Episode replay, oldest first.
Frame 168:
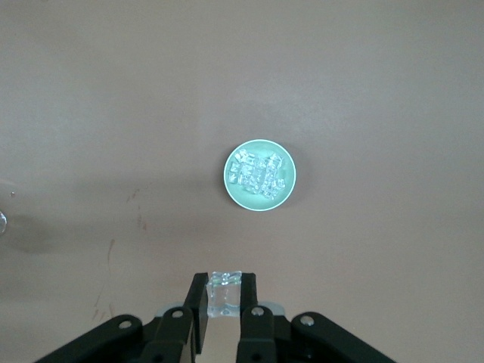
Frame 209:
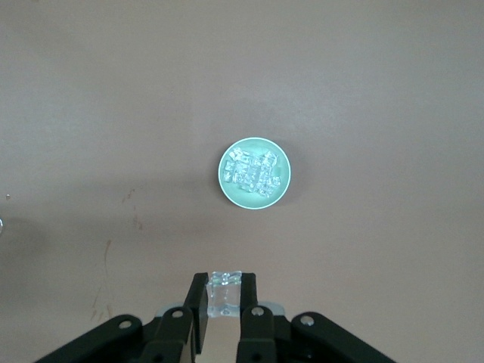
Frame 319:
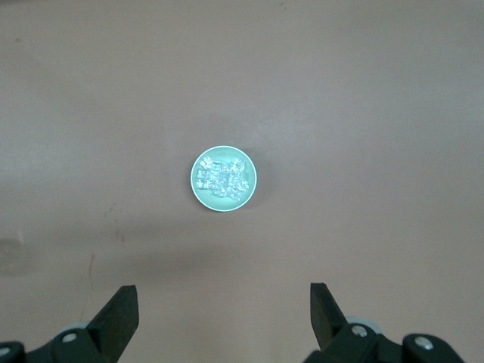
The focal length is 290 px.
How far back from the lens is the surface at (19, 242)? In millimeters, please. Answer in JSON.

{"estimate_mm": 639}

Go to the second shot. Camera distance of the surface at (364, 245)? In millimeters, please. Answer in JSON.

{"estimate_mm": 616}

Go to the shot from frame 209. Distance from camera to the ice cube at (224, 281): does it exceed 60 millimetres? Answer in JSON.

{"estimate": true}

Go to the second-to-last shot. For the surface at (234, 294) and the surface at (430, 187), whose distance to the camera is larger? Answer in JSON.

{"estimate": "surface at (430, 187)"}

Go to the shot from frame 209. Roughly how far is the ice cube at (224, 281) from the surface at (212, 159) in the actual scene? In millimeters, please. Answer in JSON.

{"estimate_mm": 453}

